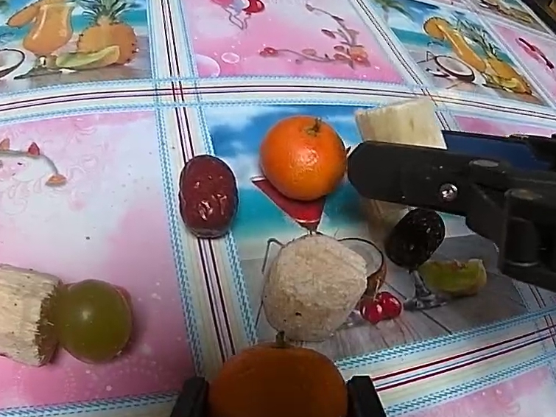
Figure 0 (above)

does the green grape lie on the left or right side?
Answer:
left
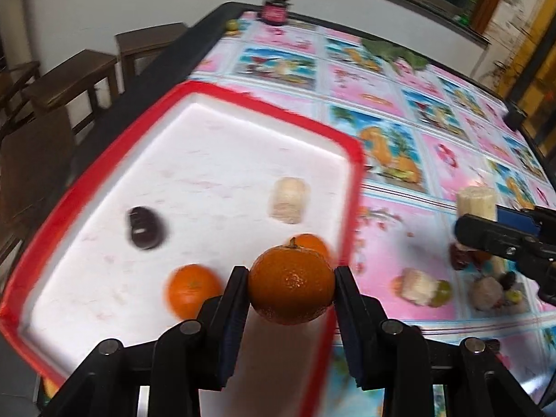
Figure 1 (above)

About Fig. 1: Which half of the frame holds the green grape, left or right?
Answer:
right
